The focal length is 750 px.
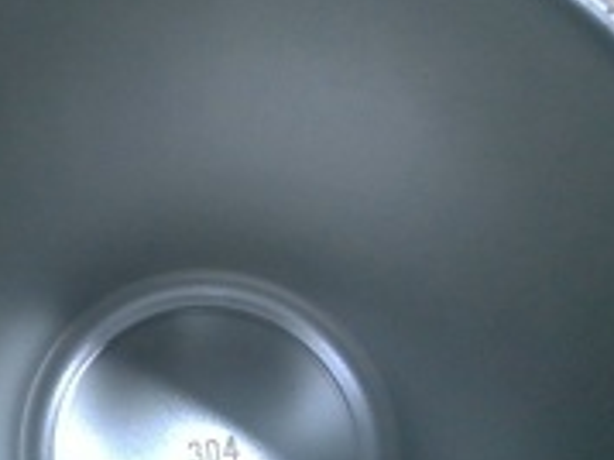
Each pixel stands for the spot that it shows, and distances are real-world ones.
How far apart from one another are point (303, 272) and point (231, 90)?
0.110 feet

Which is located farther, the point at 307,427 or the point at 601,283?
the point at 307,427

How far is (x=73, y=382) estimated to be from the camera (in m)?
0.111

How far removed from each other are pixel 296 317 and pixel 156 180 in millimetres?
34

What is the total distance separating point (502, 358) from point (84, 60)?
0.063 metres

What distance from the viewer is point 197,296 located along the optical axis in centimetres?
12.3

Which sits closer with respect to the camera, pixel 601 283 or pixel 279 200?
pixel 601 283

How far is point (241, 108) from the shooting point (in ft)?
0.330

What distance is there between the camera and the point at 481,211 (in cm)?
9.8

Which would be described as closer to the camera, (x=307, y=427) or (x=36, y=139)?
(x=36, y=139)

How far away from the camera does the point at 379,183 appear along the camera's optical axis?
0.104m

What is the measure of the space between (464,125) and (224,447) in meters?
0.056

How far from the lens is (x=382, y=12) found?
94 mm

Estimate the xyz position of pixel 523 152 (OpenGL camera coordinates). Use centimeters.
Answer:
(2.5, 0.9, -9.4)

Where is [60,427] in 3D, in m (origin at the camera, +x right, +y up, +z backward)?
(-0.037, -0.030, -0.107)

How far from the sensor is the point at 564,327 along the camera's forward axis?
91 mm

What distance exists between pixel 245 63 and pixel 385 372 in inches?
1.98

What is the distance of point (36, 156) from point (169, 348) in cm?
4.2

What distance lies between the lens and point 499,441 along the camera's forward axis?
9.5 centimetres

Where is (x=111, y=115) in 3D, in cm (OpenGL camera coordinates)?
(-2.6, 1.5, -9.5)

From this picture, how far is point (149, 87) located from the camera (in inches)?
3.77
